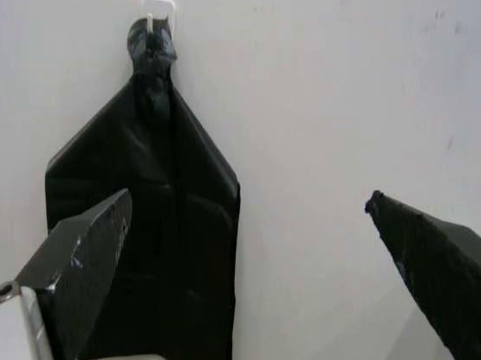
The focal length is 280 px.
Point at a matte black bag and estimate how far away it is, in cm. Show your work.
Pixel: (169, 305)
Edge pixels: (46, 199), (239, 199)
Apparent span = 239 - 46 = 193 px
Actual span ≈ 28.9 cm
Depth = focal length * actual span / apparent span = 280 * 28.9 / 193 = 41.9 cm
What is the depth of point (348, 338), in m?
0.467
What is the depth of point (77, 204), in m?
0.424
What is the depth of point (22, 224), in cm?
48.2
